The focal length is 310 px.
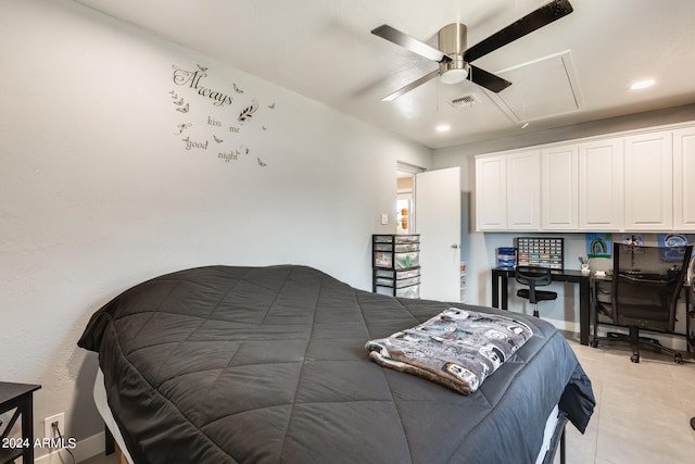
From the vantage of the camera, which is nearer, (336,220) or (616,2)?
(616,2)

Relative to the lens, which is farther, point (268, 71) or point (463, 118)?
point (463, 118)

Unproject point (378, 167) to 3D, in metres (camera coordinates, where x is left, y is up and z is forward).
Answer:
(-0.37, 0.77, 3.75)

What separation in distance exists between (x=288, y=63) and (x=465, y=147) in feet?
10.2

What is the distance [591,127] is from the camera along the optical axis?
3600mm

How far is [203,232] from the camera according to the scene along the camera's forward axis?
215 cm

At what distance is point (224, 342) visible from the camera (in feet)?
4.18

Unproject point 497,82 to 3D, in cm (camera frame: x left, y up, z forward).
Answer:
(-99, 99, 205)

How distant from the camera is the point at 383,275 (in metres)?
3.51

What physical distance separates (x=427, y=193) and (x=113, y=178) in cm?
361

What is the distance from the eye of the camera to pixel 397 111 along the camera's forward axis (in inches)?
127

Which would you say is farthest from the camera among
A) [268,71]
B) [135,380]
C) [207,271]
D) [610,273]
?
[610,273]

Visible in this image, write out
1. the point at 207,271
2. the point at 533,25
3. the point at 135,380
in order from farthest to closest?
the point at 207,271
the point at 533,25
the point at 135,380

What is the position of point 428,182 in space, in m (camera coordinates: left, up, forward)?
(-1.14, 0.71, 4.40)

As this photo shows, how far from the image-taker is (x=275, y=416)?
769 mm

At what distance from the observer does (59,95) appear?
162cm

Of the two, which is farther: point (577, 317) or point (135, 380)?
point (577, 317)

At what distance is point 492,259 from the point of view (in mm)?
4305

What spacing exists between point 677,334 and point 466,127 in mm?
3072

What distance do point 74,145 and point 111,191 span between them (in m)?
0.28

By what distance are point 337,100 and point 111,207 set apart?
2056 millimetres

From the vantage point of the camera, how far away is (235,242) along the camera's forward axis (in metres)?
2.33

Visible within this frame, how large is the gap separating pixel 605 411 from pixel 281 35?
3309 mm
